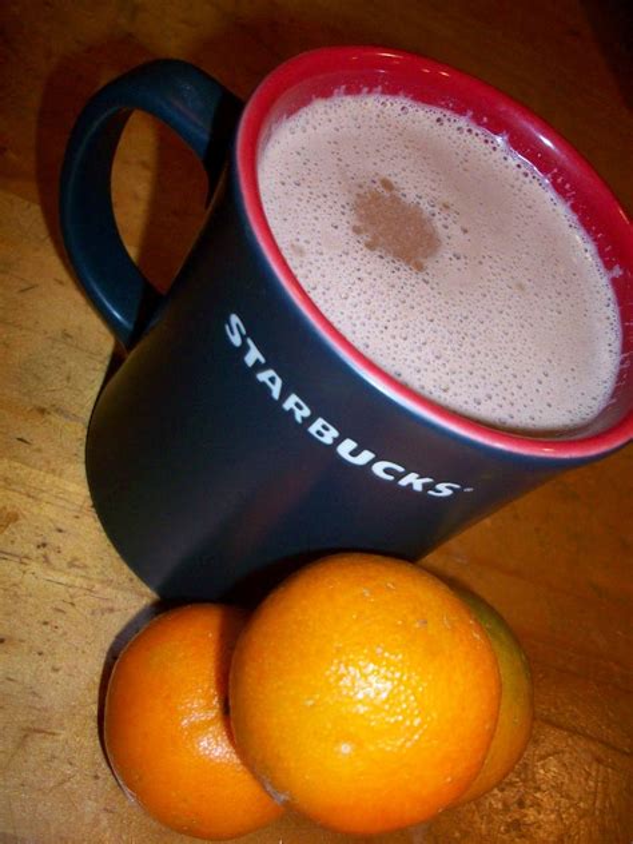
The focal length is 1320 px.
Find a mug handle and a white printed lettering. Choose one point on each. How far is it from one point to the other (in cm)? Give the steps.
Mug handle: at (95, 171), depth ≈ 29.7 cm
White printed lettering: at (326, 426), depth ≈ 25.6 cm
Difference across the image ≈ 7.7 cm
Depth difference = 29.7 - 25.6 = 4.1 cm
Distance = sqrt(difference across the image^2 + depth difference^2) = sqrt(7.7^2 + 4.1^2) = 8.7 cm
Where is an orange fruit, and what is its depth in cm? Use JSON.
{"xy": [363, 695], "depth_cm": 26.4}
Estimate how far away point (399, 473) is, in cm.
26.2
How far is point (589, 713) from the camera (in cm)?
35.9
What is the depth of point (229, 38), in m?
0.440
